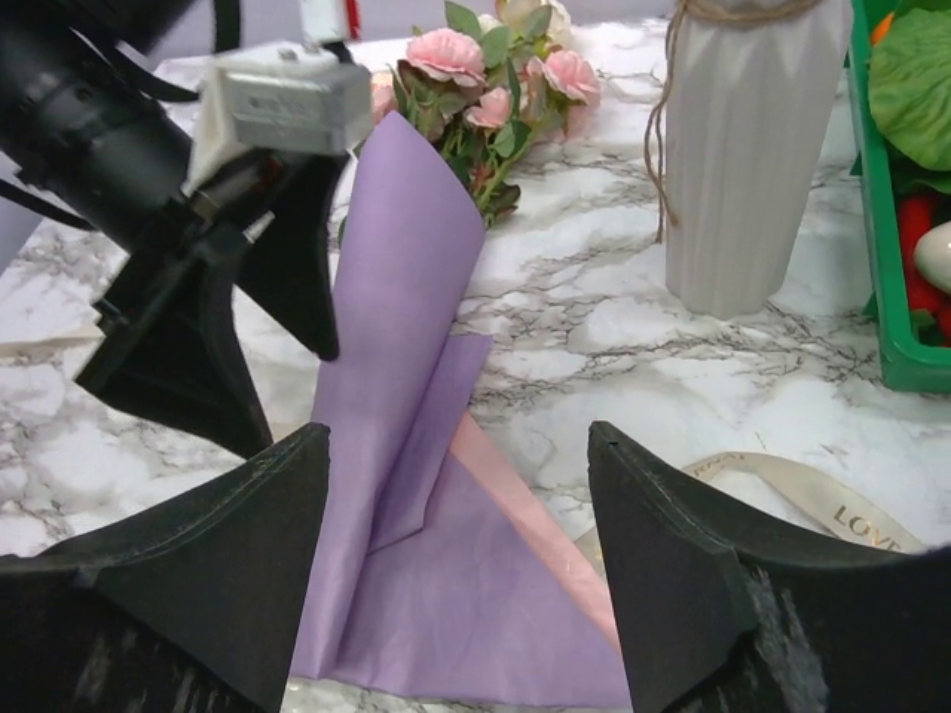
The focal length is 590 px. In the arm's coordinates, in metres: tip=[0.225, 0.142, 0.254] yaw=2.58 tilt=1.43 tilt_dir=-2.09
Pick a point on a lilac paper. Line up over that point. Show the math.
Lilac paper: pixel (431, 600)
Going straight down, the gripper lands at: (575, 598)
Error right in the image ≈ -0.091 m
Error up in the image ≈ 0.003 m
Image right, in the arm's axes = (cos(yaw), sin(yaw)) = (cos(2.58), sin(2.58)) = (-0.846, 0.533)
Image up, in the arm's axes = (-sin(yaw), cos(yaw)) = (-0.533, -0.846)
Move = error right × image right + error up × image up = -0.091 × (-0.846, 0.533) + 0.003 × (-0.533, -0.846) = (0.075, -0.051) m
Goal = tip + move = (0.225, 0.142) + (0.075, -0.051) = (0.300, 0.091) m
Length of the move = √(0.075² + (-0.051)²) = 0.091 m
Lined up before moving (within 0.02 m)? 0.091 ≥ 0.02, so no
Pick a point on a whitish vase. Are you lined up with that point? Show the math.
Whitish vase: pixel (751, 100)
Going straight down, the gripper lands at: (575, 598)
Error right in the image ≈ 0.121 m
Error up in the image ≈ 0.176 m
Image right, in the arm's axes = (cos(yaw), sin(yaw)) = (cos(2.58), sin(2.58)) = (-0.846, 0.533)
Image up, in the arm's axes = (-sin(yaw), cos(yaw)) = (-0.533, -0.846)
Move = error right × image right + error up × image up = 0.121 × (-0.846, 0.533) + 0.176 × (-0.533, -0.846) = (-0.196, -0.084) m
Goal = tip + move = (0.225, 0.142) + (-0.196, -0.084) = (0.029, 0.058) m
Length of the move = √((-0.196)² + (-0.084)²) = 0.213 m
Lined up (within 0.02 m)? 0.213 ≥ 0.02, so no
